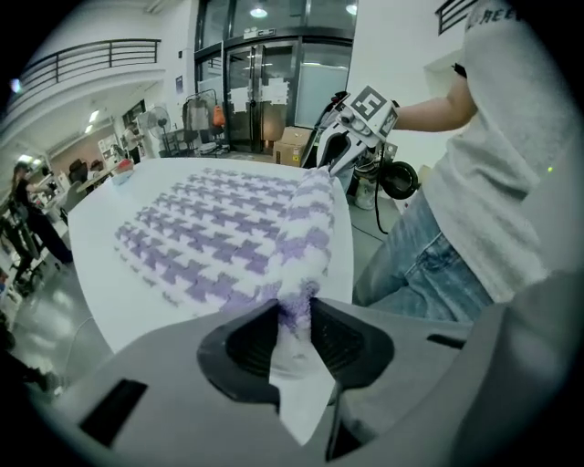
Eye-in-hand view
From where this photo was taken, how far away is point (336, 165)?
27.0 centimetres from the camera.
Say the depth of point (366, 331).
Point (366, 331) sits about 4.9 centimetres away.
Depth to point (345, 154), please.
Its depth is about 25.5 centimetres.
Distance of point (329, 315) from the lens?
I'd estimate 7.4 centimetres.
